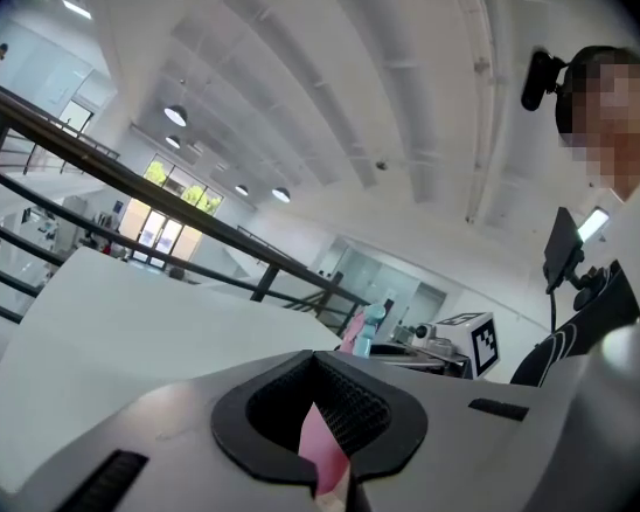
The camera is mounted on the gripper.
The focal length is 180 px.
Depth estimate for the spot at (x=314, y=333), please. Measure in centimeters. The spot at (x=314, y=333) sits about 93.3 cm away.
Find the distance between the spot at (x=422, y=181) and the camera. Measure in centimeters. I'd estimate 352.8 cm.
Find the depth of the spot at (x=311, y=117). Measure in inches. I'd estimate 136.2 in.
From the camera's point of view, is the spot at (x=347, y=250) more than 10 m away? no
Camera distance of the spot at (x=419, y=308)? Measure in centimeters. 508.0 cm, roughly.
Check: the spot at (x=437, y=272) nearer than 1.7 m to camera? no
